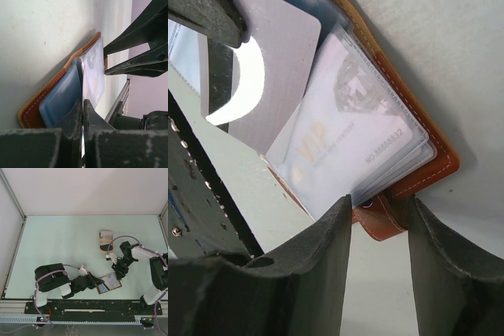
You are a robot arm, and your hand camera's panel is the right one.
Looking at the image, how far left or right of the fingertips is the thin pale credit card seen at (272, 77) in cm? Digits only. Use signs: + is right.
-4.8
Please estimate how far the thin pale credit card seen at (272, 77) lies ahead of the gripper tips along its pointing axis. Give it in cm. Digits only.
3.7
